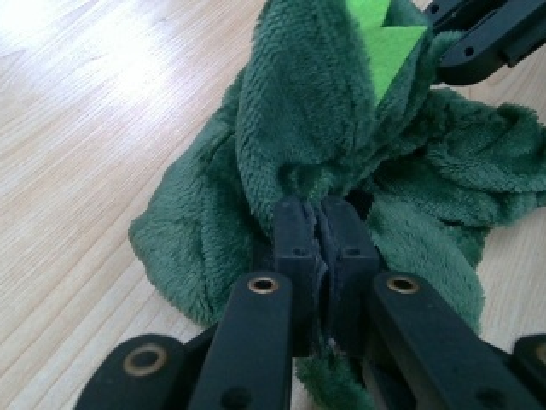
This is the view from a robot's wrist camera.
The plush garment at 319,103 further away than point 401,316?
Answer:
Yep.
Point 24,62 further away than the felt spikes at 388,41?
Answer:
Yep.
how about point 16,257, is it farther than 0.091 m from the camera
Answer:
Yep.
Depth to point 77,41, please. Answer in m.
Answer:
0.248 m.
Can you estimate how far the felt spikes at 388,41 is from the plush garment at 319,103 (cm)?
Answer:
3.6 cm.
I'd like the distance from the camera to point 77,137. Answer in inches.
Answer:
8.0 in.
